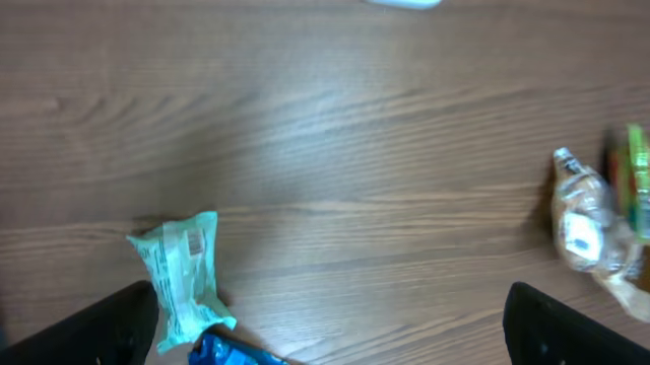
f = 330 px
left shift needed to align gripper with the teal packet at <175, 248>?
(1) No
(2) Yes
(2)
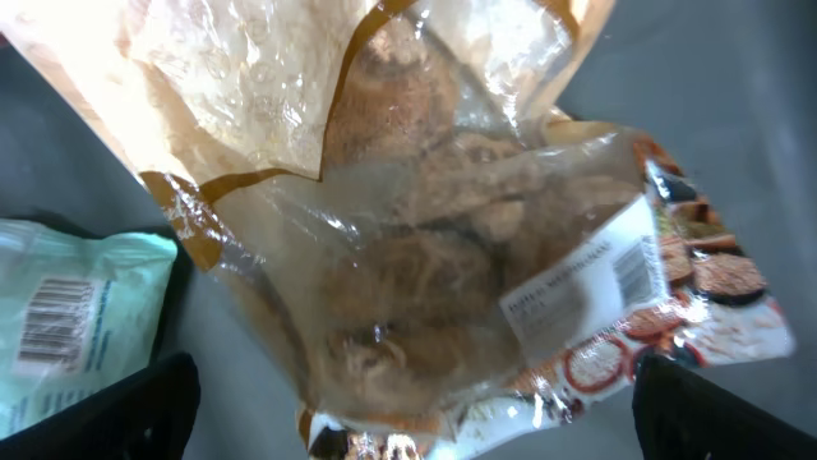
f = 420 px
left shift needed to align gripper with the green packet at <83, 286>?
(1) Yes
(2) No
(1)
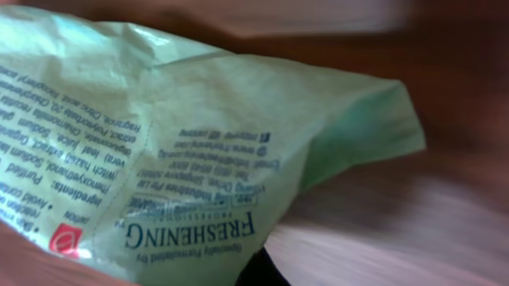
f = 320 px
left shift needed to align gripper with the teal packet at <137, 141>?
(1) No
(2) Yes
(2)
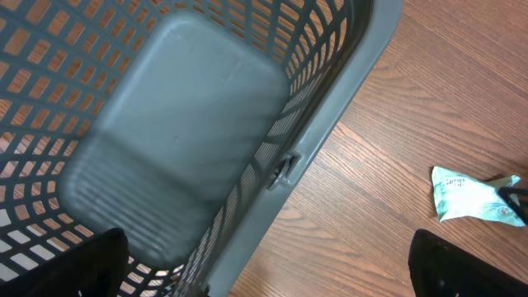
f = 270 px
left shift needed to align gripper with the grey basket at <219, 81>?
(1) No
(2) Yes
(2)
